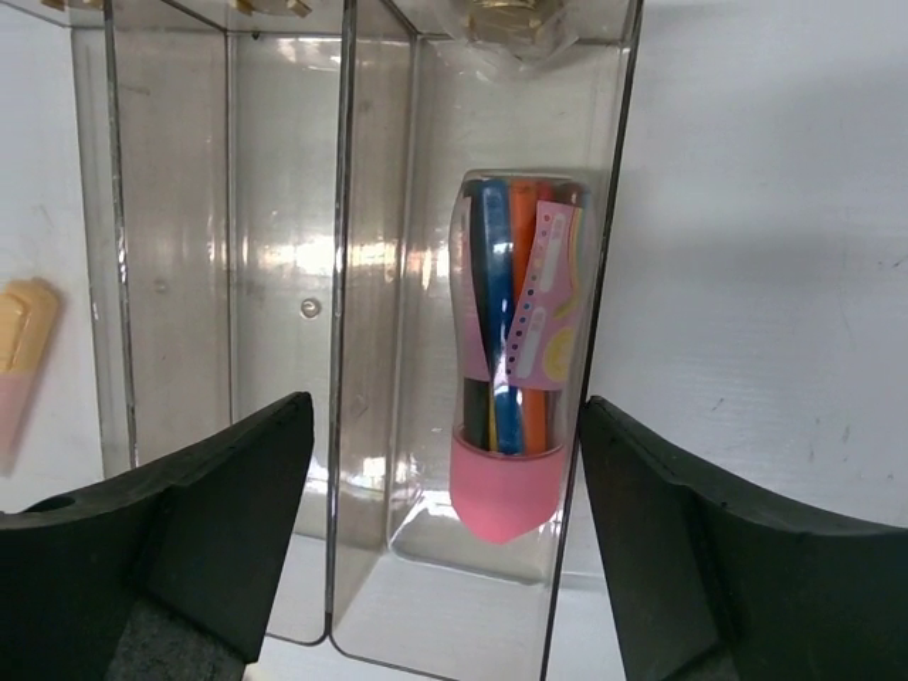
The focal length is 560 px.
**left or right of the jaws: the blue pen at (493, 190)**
right

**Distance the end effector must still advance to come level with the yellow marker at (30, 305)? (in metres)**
0.096

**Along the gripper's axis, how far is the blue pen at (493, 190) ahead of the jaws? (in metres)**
0.064

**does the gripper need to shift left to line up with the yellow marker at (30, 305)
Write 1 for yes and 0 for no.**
1

